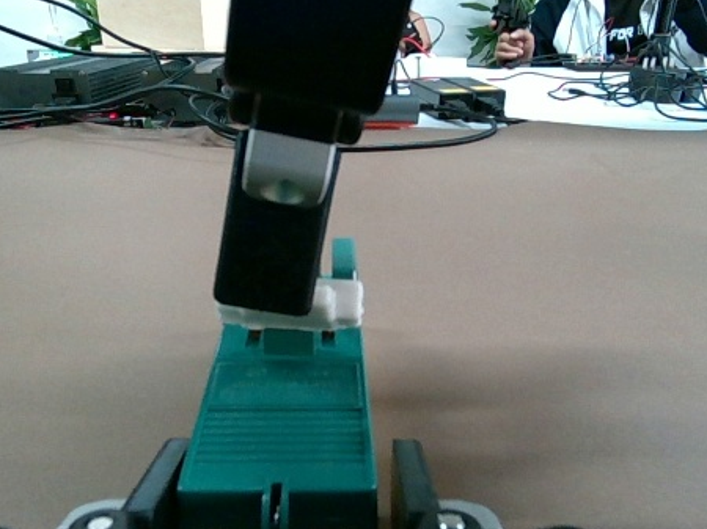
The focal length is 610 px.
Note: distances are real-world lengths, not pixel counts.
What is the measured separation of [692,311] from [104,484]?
9.47 inches

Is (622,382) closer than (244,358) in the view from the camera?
No

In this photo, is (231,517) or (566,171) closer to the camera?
(231,517)

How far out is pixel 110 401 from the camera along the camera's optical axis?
0.205 meters

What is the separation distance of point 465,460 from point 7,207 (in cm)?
34.9

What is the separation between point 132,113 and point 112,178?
0.201 metres

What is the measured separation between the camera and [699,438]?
0.189 meters

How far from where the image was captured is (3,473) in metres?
0.174

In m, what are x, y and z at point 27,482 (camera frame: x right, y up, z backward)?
(-0.093, -0.062, -0.170)

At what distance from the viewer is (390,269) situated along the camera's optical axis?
30.5 cm

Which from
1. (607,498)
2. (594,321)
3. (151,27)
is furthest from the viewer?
(151,27)

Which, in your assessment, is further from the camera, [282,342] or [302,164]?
[282,342]

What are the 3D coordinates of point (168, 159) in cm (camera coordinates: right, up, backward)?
(-15.6, 8.9, -51.0)

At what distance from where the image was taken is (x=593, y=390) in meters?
0.212

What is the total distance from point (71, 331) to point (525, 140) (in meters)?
0.449

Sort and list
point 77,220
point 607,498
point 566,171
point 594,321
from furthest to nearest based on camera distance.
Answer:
point 566,171, point 77,220, point 594,321, point 607,498

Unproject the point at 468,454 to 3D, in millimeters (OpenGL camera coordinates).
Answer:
(35, -57, -182)

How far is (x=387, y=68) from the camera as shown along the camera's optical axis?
12.4 centimetres

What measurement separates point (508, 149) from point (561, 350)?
1.103 ft

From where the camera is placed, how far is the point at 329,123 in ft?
0.438

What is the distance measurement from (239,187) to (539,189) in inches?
13.03

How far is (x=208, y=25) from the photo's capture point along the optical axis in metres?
1.058

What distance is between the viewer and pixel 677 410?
20.1 centimetres
